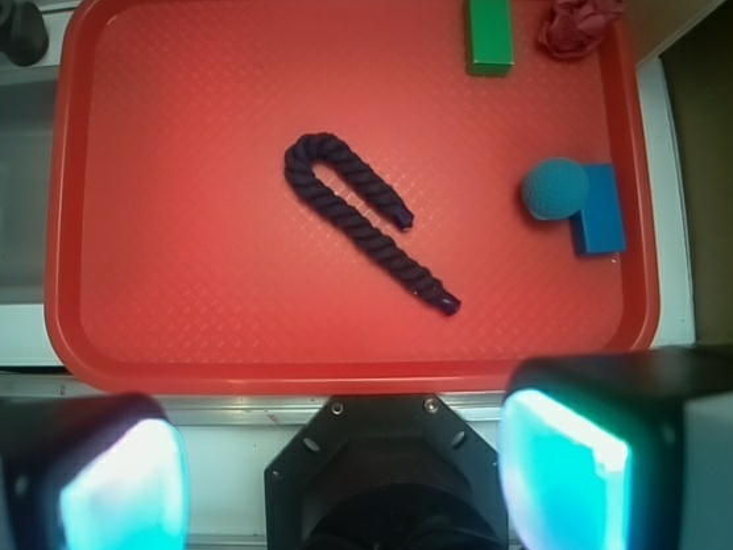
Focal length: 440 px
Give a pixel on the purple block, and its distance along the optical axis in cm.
purple block not visible

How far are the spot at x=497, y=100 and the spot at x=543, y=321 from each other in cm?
16.0 centimeters

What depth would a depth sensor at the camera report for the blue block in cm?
29.6 centimeters

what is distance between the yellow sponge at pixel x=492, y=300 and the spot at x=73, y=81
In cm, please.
can't see any yellow sponge

